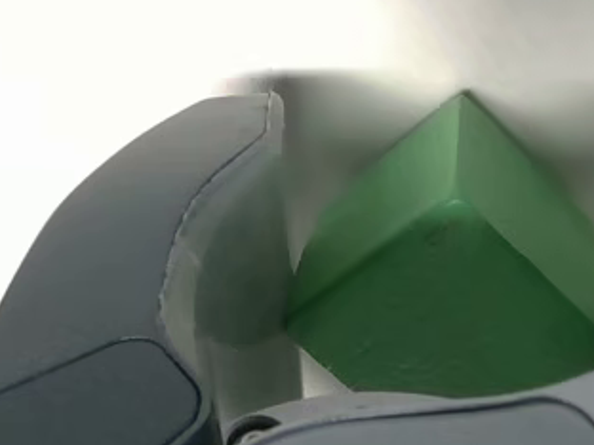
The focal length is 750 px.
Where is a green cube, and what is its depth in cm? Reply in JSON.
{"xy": [450, 267], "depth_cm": 11.6}
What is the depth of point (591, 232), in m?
0.143
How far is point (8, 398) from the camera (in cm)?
7.2
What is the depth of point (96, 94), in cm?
16.5
